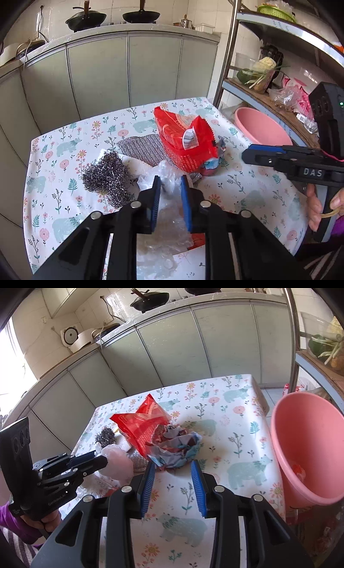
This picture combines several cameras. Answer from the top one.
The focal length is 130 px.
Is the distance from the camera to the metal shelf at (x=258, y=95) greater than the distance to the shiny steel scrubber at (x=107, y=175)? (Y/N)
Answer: Y
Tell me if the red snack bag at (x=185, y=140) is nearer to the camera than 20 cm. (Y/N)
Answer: Y
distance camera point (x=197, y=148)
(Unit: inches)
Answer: 6.3 in
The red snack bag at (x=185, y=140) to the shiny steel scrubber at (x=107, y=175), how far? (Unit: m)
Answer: 0.102 m
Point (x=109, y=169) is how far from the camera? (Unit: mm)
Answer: 147 mm
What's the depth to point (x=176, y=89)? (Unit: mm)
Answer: 1035 mm
